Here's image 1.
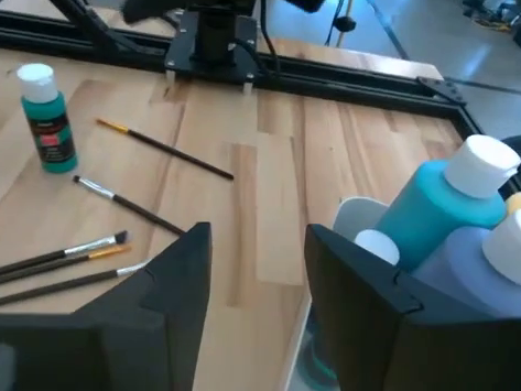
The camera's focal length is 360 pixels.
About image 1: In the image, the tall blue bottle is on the right.
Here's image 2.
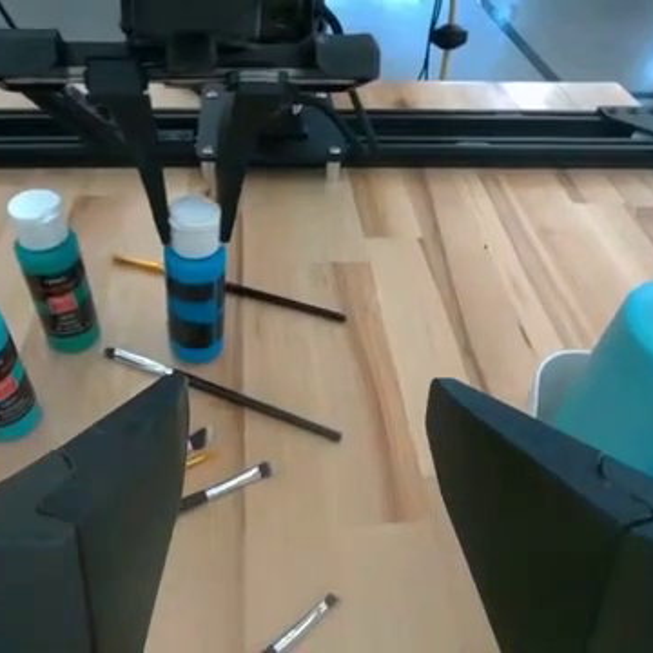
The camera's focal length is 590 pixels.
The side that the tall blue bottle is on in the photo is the left.
